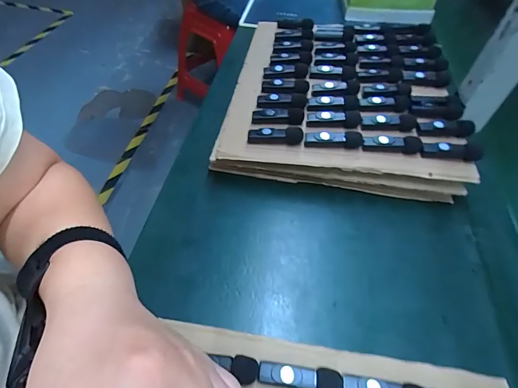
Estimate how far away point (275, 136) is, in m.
0.369
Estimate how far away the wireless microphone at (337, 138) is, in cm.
37.1
